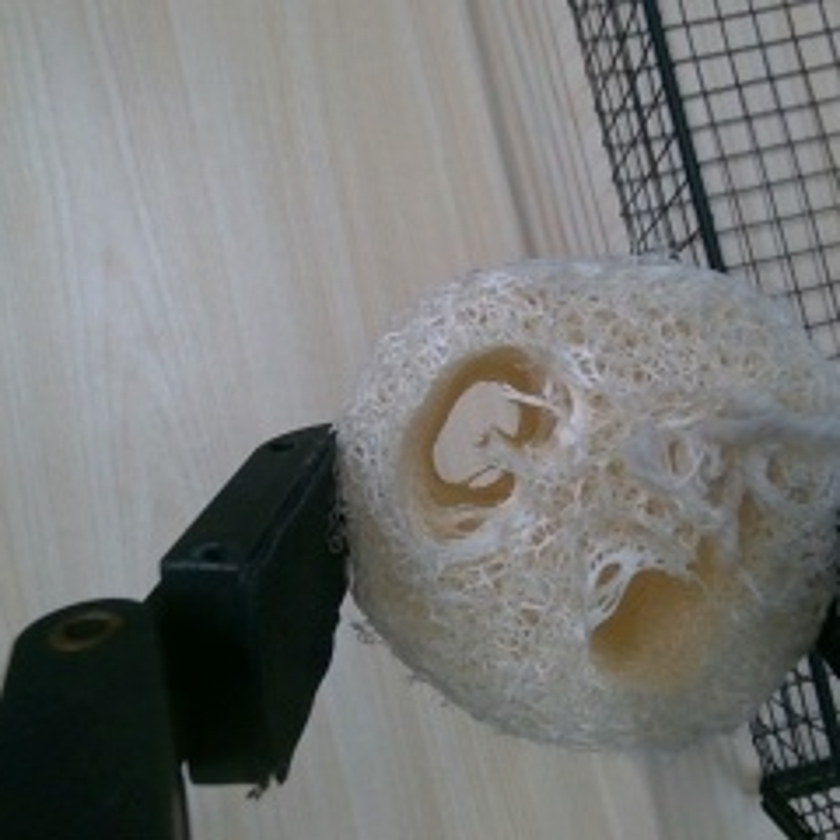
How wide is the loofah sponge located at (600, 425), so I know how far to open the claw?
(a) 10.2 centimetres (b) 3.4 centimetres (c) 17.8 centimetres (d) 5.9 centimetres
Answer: (d) 5.9 centimetres
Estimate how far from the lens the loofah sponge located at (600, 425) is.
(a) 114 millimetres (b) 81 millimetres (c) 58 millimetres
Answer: (b) 81 millimetres
